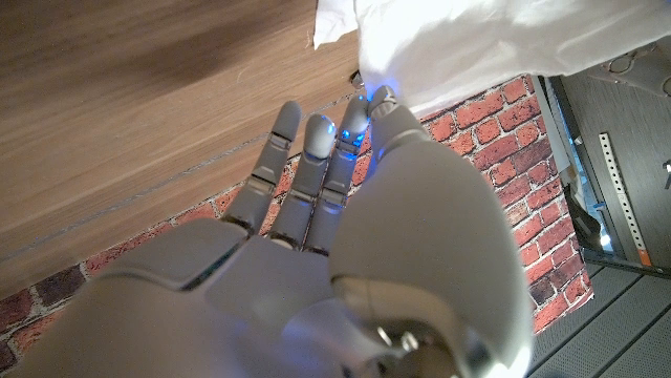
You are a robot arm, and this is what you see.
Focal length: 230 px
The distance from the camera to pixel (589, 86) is 56 inches.
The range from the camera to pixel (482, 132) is 29 inches.
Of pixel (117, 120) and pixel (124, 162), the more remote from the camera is pixel (124, 162).
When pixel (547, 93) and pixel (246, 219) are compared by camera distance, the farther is pixel (547, 93).
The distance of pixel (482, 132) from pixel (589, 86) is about 53 inches.
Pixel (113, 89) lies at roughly 5 inches from the camera.
